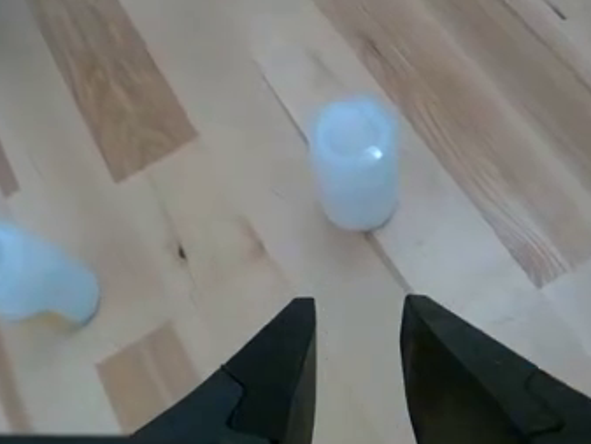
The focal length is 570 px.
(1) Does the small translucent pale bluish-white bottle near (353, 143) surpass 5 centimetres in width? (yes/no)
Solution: No
